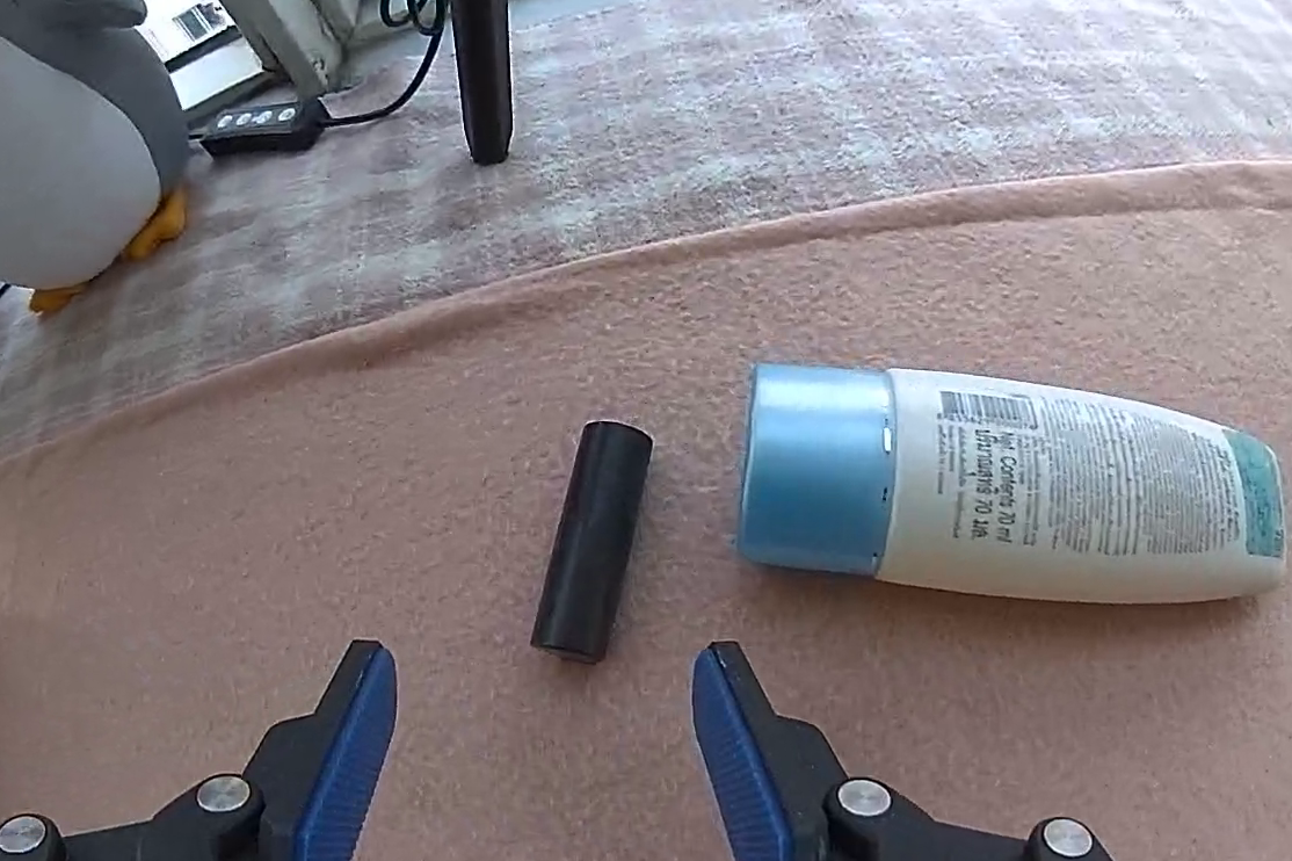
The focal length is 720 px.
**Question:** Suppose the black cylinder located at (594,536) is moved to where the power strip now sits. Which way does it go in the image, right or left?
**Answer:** left

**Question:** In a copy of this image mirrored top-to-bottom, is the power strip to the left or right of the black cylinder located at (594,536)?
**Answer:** left

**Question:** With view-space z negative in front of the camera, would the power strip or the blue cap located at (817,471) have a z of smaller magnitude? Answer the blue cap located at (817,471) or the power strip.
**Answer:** the blue cap

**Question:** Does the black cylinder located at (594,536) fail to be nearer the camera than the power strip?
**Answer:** no

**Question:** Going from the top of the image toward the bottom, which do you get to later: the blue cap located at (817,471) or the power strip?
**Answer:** the blue cap

